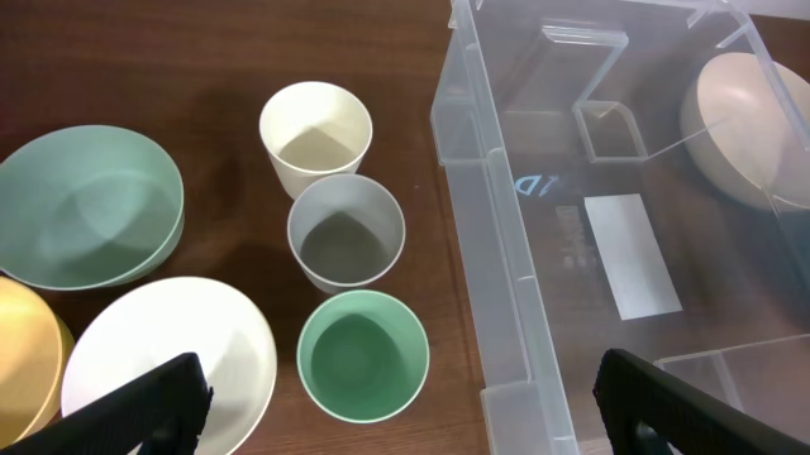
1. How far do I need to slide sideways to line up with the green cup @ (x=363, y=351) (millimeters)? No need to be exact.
left: 33 millimeters
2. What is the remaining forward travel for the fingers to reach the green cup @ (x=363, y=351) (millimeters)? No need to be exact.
173 millimeters
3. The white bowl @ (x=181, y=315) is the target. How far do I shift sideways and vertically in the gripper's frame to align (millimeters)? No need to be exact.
left: 158 millimeters / down: 108 millimeters
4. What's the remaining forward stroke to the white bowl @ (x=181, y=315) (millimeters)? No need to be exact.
159 millimeters
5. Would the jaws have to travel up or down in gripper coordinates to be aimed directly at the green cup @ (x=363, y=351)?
down
